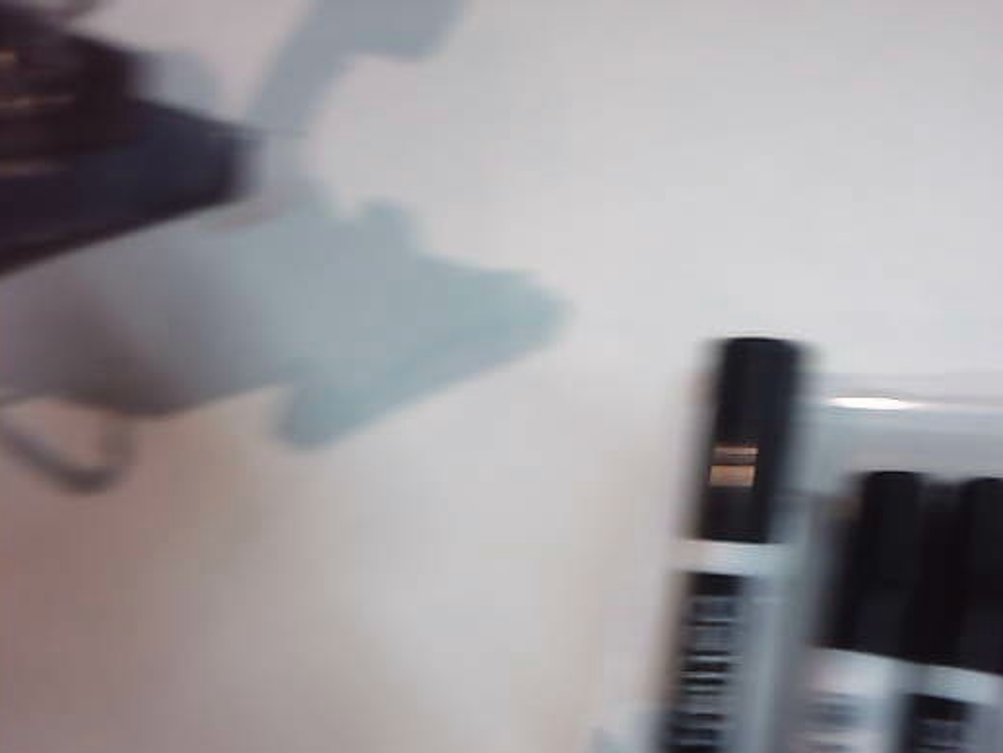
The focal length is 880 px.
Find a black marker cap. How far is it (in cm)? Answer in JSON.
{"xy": [755, 377], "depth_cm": 15.8}
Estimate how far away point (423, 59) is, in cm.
24.3
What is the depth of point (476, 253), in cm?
21.5
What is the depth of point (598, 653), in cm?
17.2
